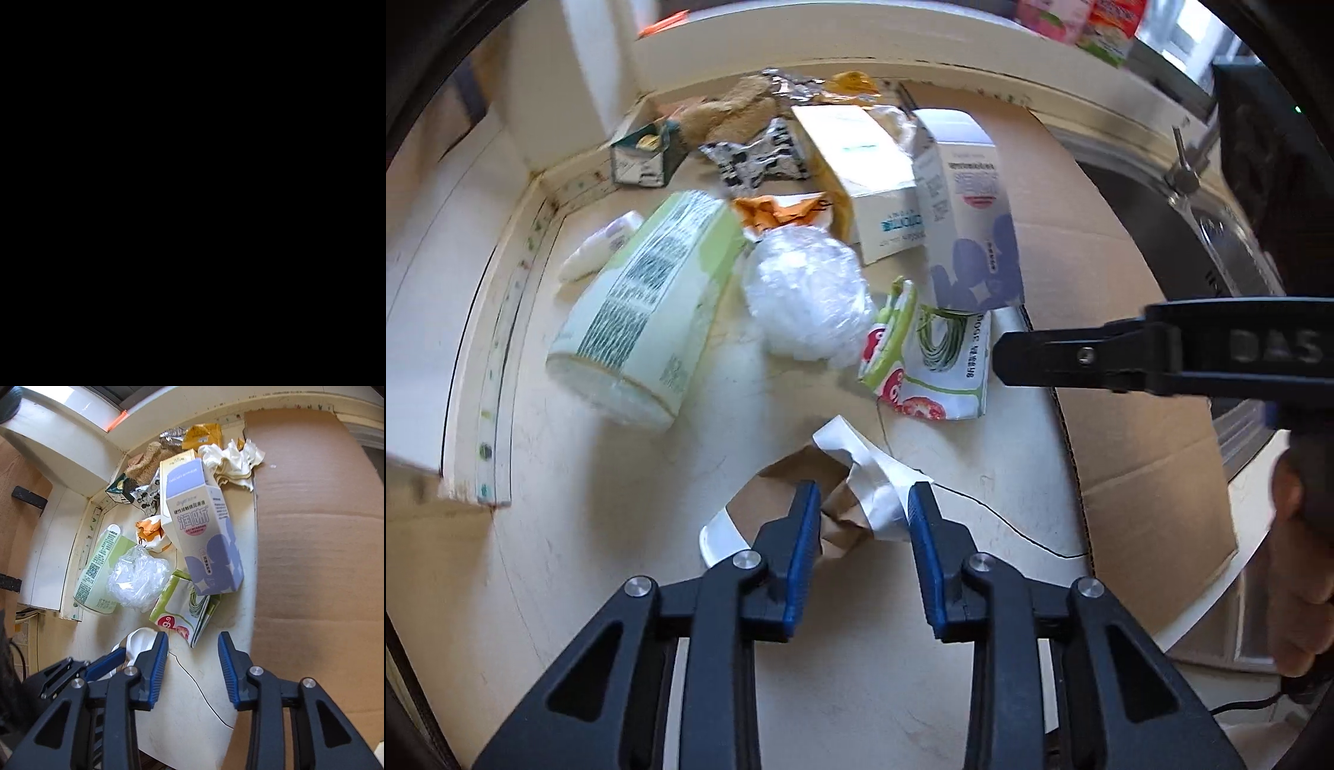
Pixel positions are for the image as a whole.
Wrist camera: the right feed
[request] How long would a straight line from the crushed brown paper cup near (842,494) to the cream countertop near (624,503) be? A rough figure will do. Spell it out.
[reply] Four inches
[request] What is the distance between the camera and the spot at (765,350)? A rough figure will do. Spell it out.
[reply] Seven inches
[request] Where along the depth axis is the crushed brown paper cup near (842,494), counting from the camera? A rough figure will do. Spell it out.
[reply] Five inches
[request] At what distance from the camera does the cream countertop near (624,503) appear? A rough figure will do. Spell it out.
[reply] Six inches
[request] Tell me the distance from the camera to the spot at (755,485). A rough figure will do. Spell it out.
[reply] Six inches
[request] What distance is the spot at (949,270) from the camera at? A rough figure will do. Spell it out.
[reply] Six inches
[request] From where this photo was taken, how far away is the spot at (624,484)? A rough figure will do. Spell it out.
[reply] Six inches
